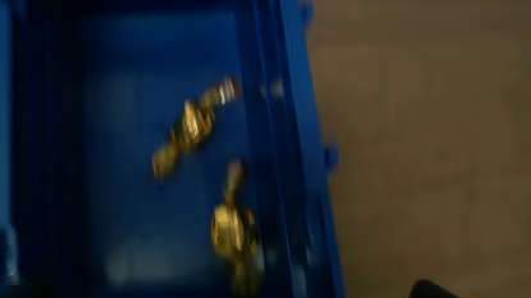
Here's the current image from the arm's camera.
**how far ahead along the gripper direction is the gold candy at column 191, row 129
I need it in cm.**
10.5 cm.

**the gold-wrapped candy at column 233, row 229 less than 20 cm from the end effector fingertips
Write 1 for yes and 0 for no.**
1

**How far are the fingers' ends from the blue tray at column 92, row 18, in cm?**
16.4 cm.

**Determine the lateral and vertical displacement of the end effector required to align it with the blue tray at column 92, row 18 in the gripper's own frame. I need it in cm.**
Left 7.4 cm, up 3.4 cm.

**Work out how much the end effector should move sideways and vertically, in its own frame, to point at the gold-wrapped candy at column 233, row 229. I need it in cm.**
Left 0.1 cm, down 4.6 cm.

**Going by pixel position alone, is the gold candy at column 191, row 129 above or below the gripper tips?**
Above.

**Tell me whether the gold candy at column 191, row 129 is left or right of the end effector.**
Left.

